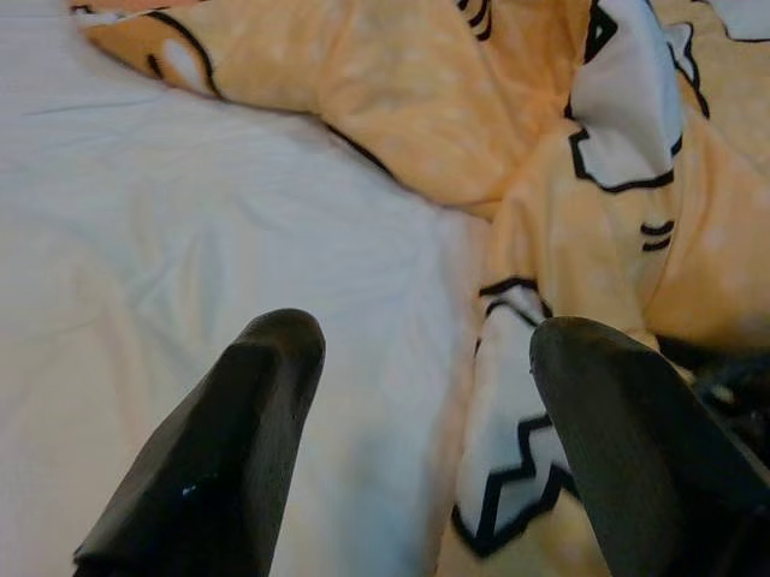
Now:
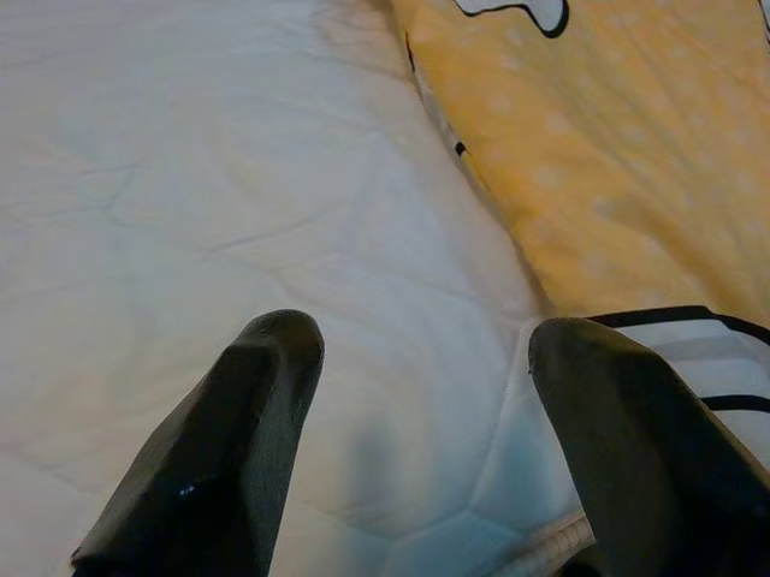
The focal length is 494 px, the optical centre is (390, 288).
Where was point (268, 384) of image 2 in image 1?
on the gripper
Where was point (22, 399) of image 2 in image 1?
out of view
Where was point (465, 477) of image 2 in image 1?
out of view
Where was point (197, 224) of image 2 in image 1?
out of view
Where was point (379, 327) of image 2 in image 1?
out of view
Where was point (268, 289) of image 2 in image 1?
out of view
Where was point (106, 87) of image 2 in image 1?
out of view
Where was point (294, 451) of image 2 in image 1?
on the gripper
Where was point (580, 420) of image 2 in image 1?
on the gripper
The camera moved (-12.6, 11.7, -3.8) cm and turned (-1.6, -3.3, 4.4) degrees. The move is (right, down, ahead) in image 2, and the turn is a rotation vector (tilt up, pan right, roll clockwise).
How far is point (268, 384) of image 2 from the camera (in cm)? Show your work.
Match in image 1: it moves with the camera, so can't triangulate
Estimated depth ≈ 7.2 cm
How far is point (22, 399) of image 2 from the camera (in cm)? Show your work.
Match in image 1: out of view, so can't triangulate
Estimated depth ≈ 19.3 cm
